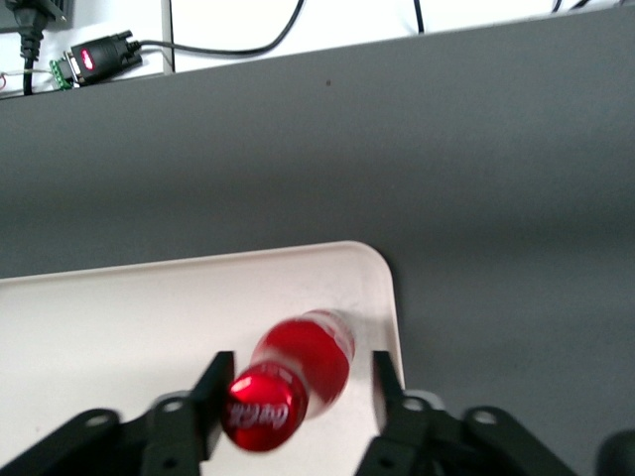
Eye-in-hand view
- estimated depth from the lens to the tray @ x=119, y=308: 33 centimeters
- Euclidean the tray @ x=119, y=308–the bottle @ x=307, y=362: 24 centimeters
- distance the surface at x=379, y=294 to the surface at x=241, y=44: 26 centimeters
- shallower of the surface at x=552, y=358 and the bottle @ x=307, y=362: The bottle @ x=307, y=362
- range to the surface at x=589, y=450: 27 centimeters
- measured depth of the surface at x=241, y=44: 36 centimeters
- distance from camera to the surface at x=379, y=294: 30 centimeters
